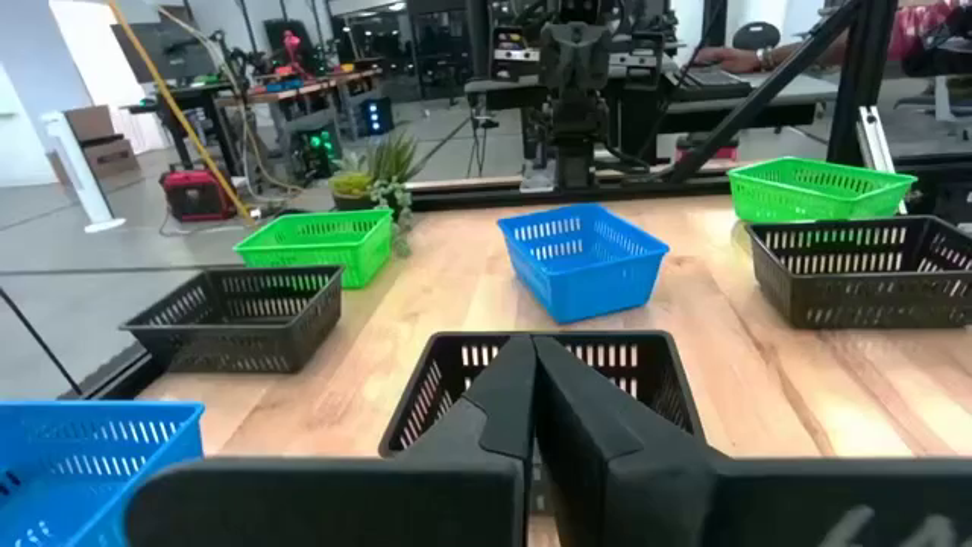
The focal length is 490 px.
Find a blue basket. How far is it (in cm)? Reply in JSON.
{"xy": [596, 278], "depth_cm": 40.9}
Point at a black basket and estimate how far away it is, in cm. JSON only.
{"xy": [248, 301], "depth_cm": 47.5}
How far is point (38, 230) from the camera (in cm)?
385.7
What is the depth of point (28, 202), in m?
4.381
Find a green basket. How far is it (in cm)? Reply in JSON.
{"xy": [284, 248], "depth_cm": 52.3}
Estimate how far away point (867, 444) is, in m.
0.277
